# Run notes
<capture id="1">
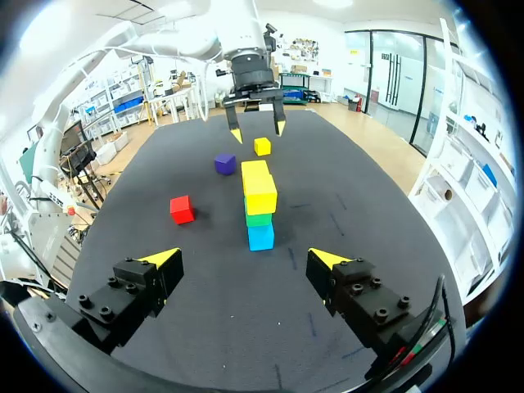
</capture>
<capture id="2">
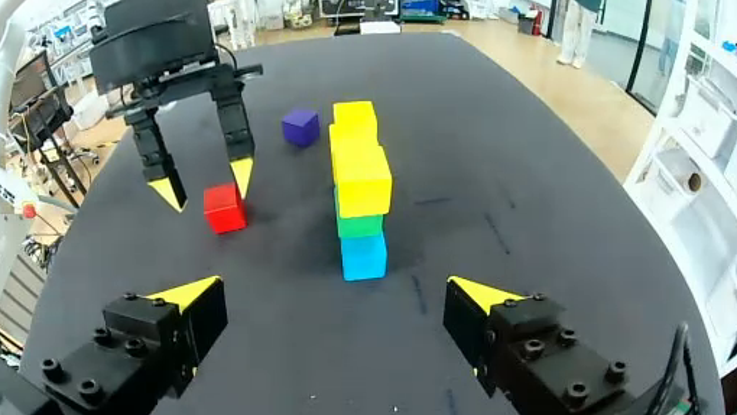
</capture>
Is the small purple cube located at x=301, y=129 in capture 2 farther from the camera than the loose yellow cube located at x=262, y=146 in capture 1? no
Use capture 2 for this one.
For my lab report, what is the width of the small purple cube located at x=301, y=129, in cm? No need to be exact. approx. 4cm
